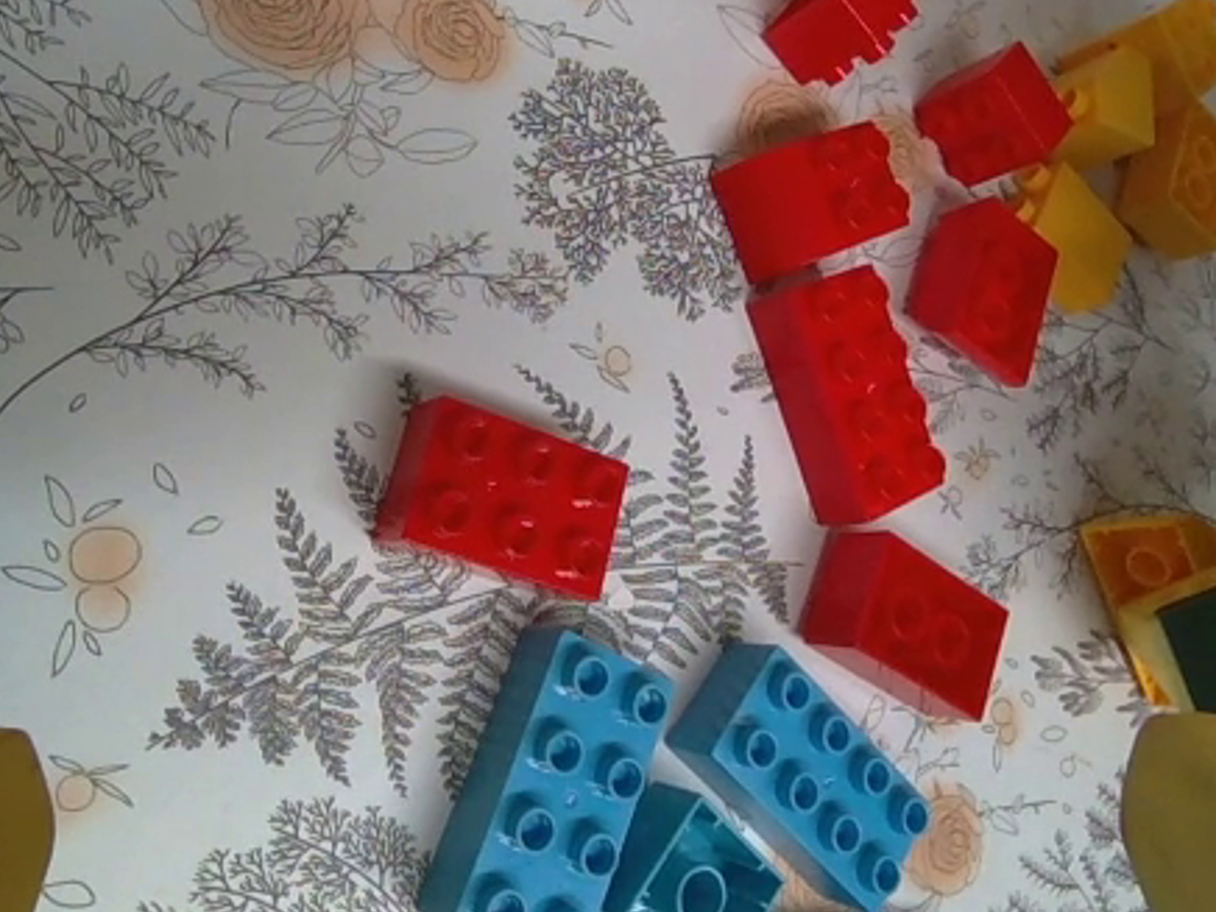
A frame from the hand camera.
The red lego seen at (x=495, y=495) — real length? Tell me briefly.
Answer:
Somewhere around 50 mm.
Quick one: is the red lego seen at (x=495, y=495) under 13 mm wide? Return a boolean.
Answer:
False
depth from camera for the blue brick seen at (x=762, y=734)
Answer in a sentence.
Answer:
The blue brick seen at (x=762, y=734) sits about 248 mm away.
Guess how far the red lego seen at (x=495, y=495) is from the lens. Answer in a sentence.
Answer:
It's 228 mm away.
